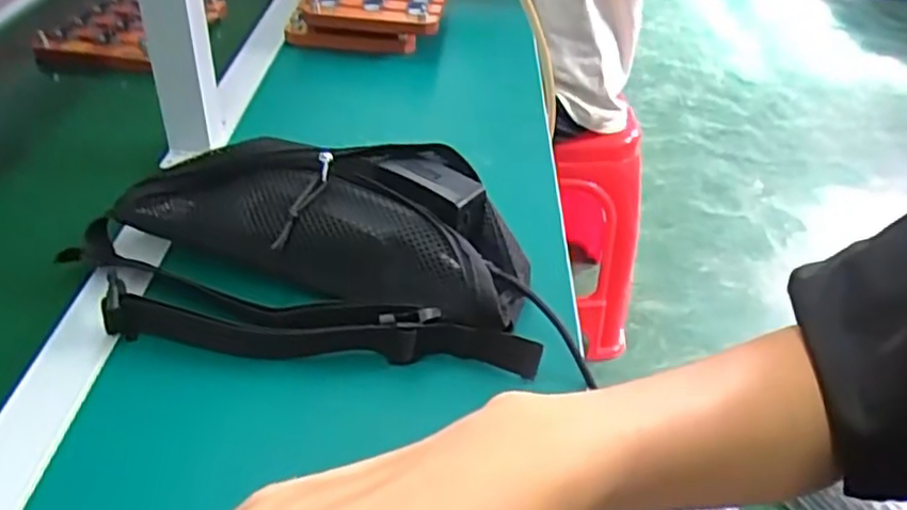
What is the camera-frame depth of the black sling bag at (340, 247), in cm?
48.9
